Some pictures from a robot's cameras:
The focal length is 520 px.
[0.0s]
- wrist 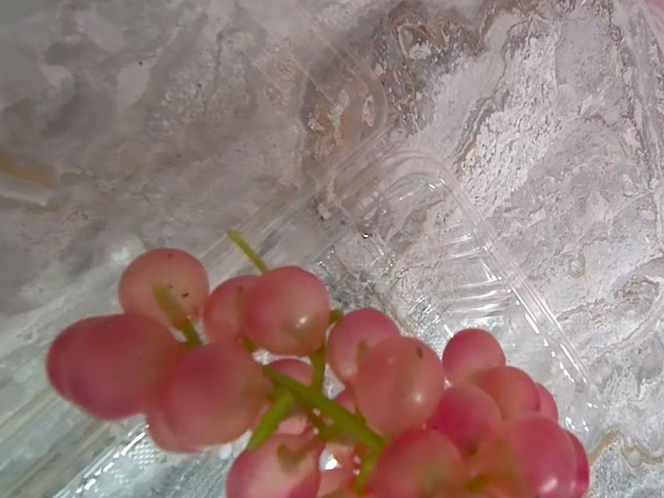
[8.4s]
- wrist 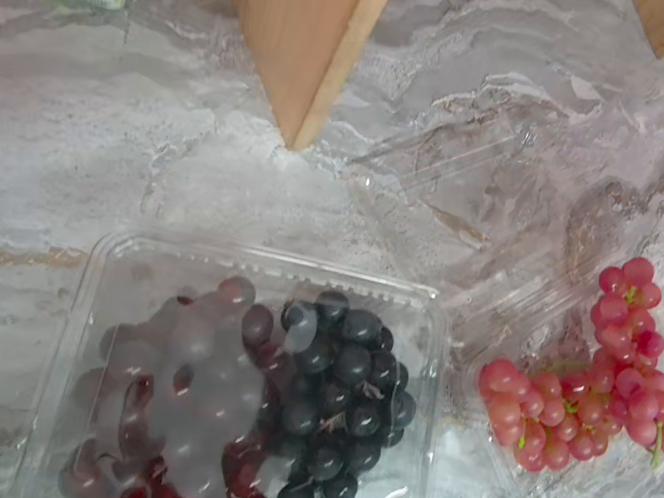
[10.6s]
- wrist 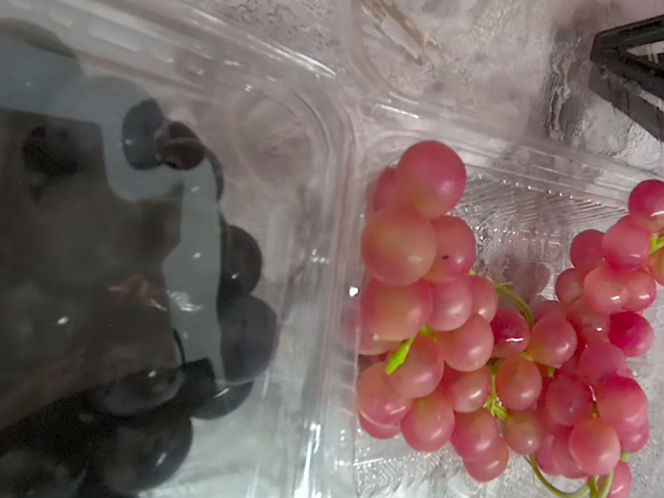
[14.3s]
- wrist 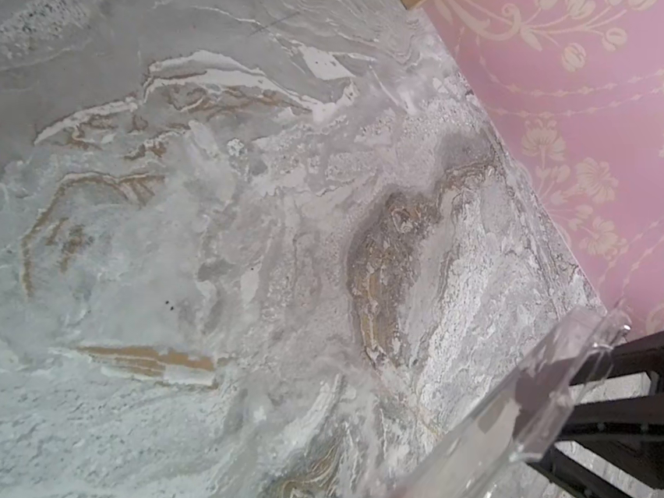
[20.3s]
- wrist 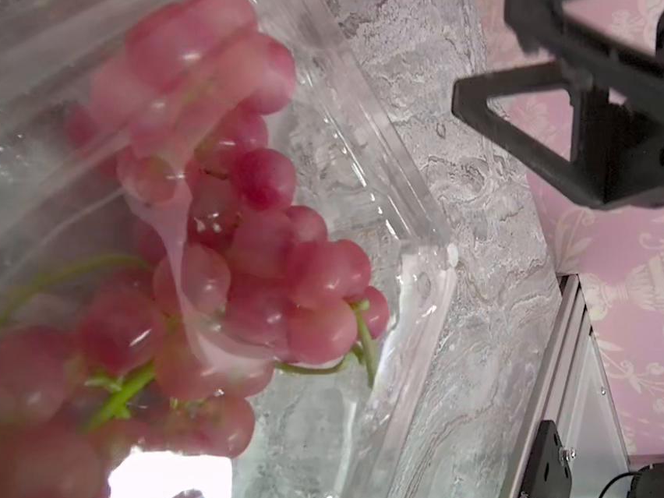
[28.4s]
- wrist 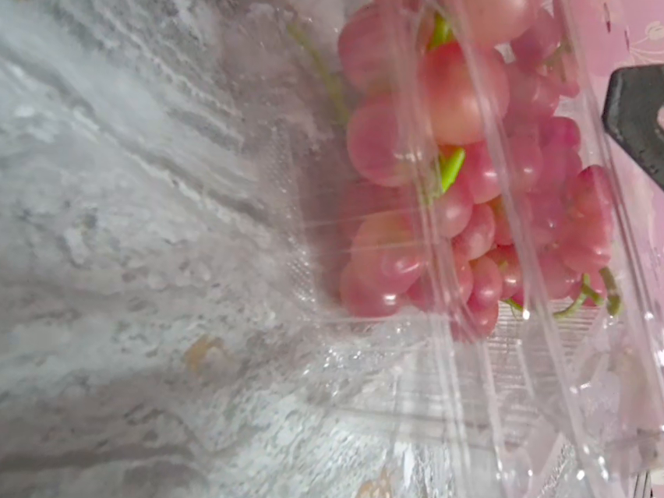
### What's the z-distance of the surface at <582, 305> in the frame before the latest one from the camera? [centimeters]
58.3

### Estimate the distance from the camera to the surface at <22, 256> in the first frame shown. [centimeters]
18.9

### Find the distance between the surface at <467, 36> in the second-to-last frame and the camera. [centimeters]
42.8

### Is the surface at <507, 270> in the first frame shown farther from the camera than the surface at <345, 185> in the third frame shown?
Yes.

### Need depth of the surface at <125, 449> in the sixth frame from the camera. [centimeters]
10.6

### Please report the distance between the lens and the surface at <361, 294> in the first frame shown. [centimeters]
22.1

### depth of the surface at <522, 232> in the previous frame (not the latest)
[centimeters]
46.1

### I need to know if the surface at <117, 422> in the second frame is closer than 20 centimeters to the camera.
No.

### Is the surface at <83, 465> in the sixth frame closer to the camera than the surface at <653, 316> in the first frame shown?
Yes.

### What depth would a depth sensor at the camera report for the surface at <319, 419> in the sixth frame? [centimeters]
14.3

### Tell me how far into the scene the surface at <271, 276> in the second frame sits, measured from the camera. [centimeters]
33.7

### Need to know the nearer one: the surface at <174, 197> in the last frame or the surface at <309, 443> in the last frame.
surface at <174, 197> in the last frame

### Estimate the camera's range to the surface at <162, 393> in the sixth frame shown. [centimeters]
11.3

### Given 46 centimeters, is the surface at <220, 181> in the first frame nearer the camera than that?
Yes.

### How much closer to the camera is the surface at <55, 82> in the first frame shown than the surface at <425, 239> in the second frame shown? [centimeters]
17.1

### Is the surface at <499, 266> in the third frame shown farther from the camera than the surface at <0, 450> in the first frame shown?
Yes.

